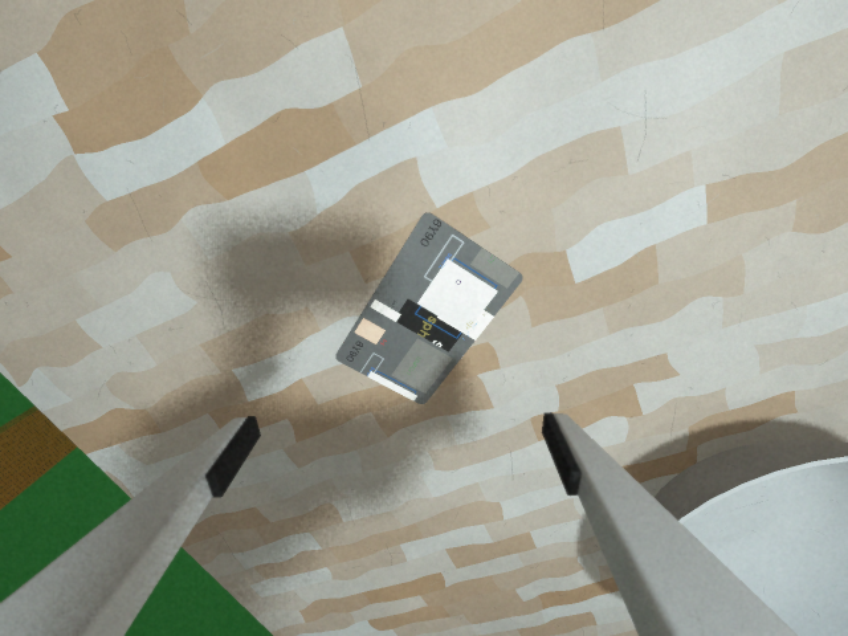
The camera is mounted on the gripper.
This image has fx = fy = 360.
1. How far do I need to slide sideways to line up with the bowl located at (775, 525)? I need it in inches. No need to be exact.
9 to the right
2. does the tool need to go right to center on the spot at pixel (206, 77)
No.
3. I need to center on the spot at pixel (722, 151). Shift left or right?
right
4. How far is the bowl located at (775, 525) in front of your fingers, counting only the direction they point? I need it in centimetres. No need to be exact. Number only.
8
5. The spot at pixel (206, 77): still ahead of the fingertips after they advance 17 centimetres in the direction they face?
No.
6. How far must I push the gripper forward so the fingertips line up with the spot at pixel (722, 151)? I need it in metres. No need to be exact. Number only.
0.08
